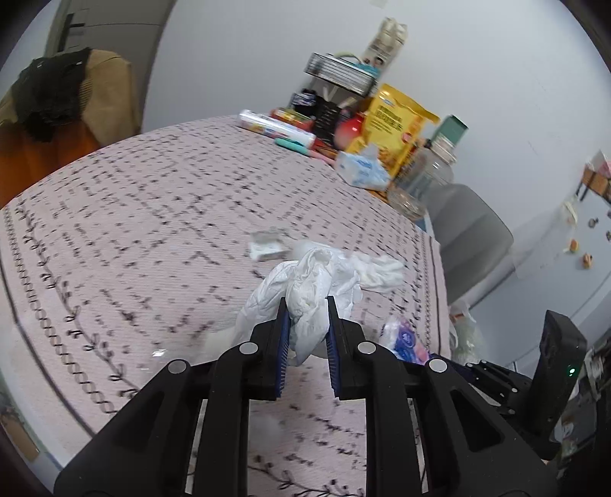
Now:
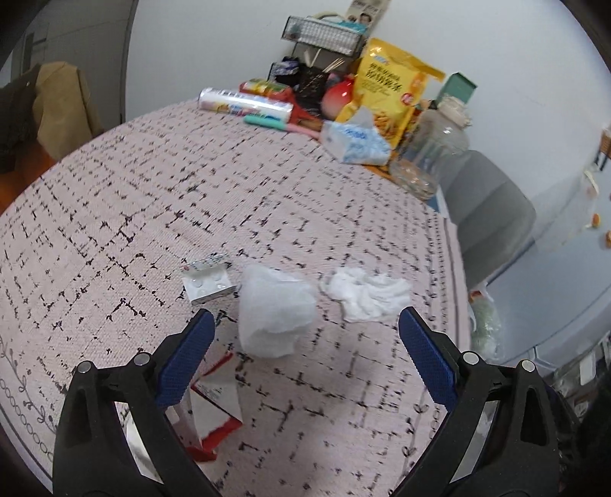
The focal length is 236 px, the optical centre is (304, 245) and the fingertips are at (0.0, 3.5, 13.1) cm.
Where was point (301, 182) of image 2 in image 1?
[322, 196]
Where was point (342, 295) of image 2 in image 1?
[356, 268]
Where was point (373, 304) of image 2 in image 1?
[377, 275]
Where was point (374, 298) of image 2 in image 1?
[378, 271]
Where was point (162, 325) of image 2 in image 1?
[232, 272]
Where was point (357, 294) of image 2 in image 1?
[366, 268]
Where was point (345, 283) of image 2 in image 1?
[358, 260]
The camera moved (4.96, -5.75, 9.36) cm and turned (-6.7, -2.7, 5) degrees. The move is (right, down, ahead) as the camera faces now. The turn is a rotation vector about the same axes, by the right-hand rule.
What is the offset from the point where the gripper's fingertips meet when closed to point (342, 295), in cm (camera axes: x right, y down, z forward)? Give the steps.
Match in image 1: (356, 268)
Lens distortion: small
Corrected for the turn = (356, 268) rotated by (6.7, 2.7, -5) degrees = (368, 235)
Disparity in y = 235 − 295 = -60 px
Pixels from centre = 235 − 245 = -10 px
Depth = (focal length × move down − pixels from centre × move ahead) ÷ disparity = (236 × (-5.75) − (-10) × 9.36) ÷ (-60) = (-1357 − (-93.6)) ÷ (-60) = -1263.4 ÷ (-60) = 21.1 cm
Right of the camera = (x − centre x) × depth ÷ focal length = (342 − 304) × 21.1 ÷ 236 = 3.4 cm
Down from the camera = (y − centre y) × depth ÷ focal length = (295 − 245) × 21.1 ÷ 236 = 4.5 cm
Offset = (right, down, depth) − fingertips = (3.4, 4.5, 21.1) − (0.0, 3.5, 13.1) = (3.4, 1.0, 8.0) cm
Between the fingers? no
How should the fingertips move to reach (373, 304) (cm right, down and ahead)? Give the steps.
Match in image 1: (377, 275)
Lens distortion: small
Corrected for the turn = (377, 275) rotated by (6.7, 2.7, -5) degrees = (390, 241)
Disparity in y = 241 − 304 = -63 px
Pixels from centre = 241 − 245 = -4 px
Depth = (focal length × move down − pixels from centre × move ahead) ÷ disparity = (236 × (-5.75) − (-4) × 9.36) ÷ (-63) = (-1357 − (-37.44)) ÷ (-63) = -1319.56 ÷ (-63) = 20.9 cm
Right of the camera ≈ 6.5 cm
Down from the camera ≈ 5.5 cm
Offset = (right, down, depth) − fingertips = (6.5, 5.5, 20.9) − (0.0, 3.5, 13.1) = (6.5, 2.0, 7.8) cm
Between the fingers? no
